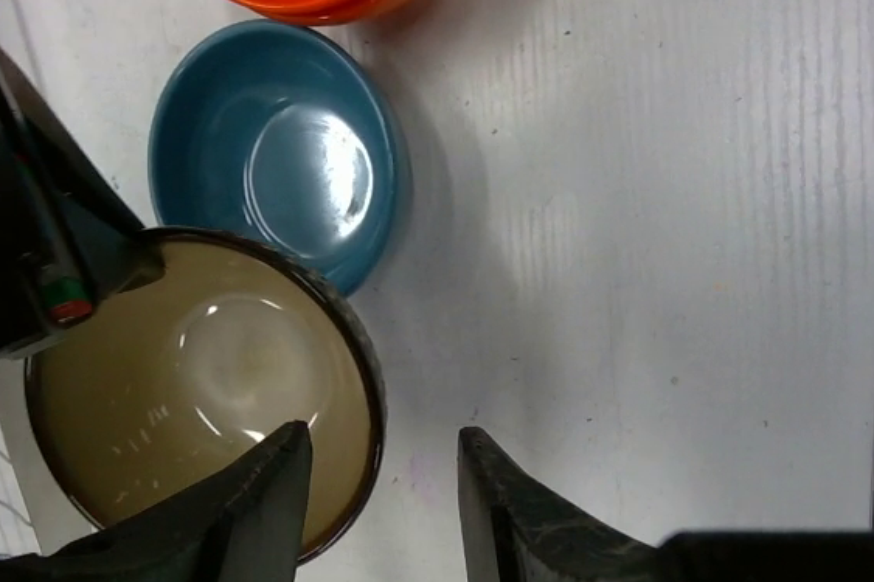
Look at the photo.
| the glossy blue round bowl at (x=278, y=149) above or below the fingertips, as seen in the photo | above |
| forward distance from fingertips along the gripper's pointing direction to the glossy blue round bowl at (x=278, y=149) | 17.5 cm |
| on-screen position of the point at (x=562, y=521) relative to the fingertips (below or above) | below |
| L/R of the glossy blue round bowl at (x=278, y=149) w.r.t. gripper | left |
